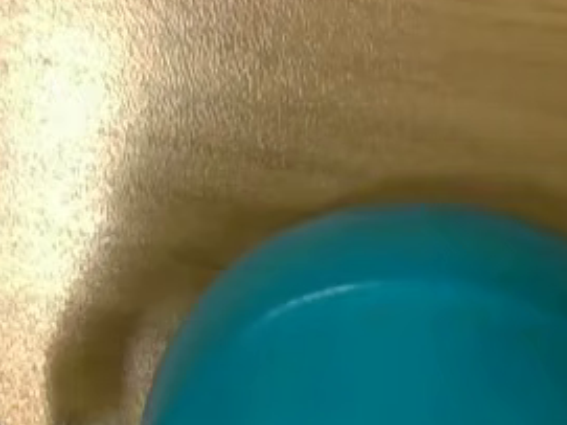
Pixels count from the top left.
Input: How far is point (293, 195) from point (419, 1), in metres?
Output: Just about 0.026 m.
Input: Compute the depth of point (465, 239) in camera coordinates. I need it in metres.
Output: The camera is 0.078 m from point (465, 239).
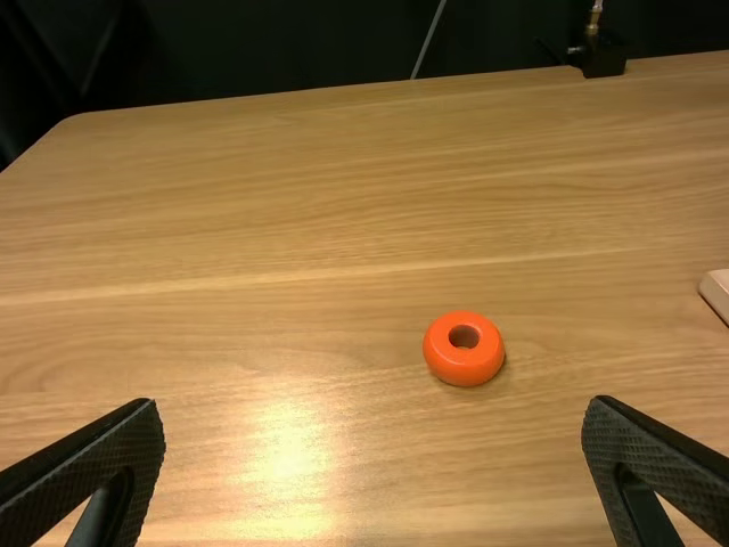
Input: How far is point (90, 147) from point (24, 225), in metres?
Output: Just about 0.148 m.
Input: Compute the depth of point (644, 475) in camera coordinates. I need it in metres.
Output: The camera is 0.065 m from point (644, 475).
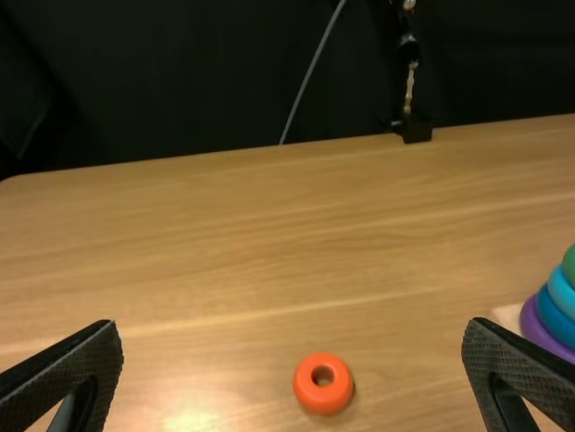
Input: How far is point (515, 215) from point (179, 177), in metres?
Output: Just about 0.456 m.
Input: Compute the depth of point (179, 177) in camera coordinates. I need it in metres.
Output: The camera is 0.551 m from point (179, 177).
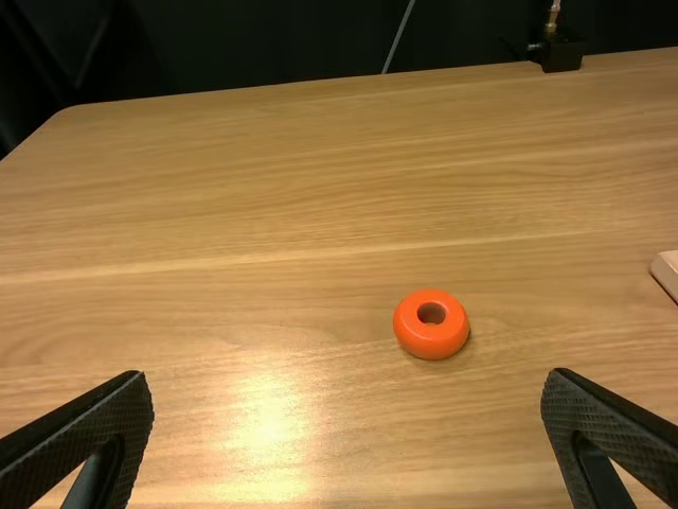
Input: How far is point (374, 239) from point (601, 398), in metres?
Output: Just about 0.253 m.
Input: Compute the depth of point (285, 278) in camera coordinates. I need it in metres.
Output: The camera is 0.298 m from point (285, 278).
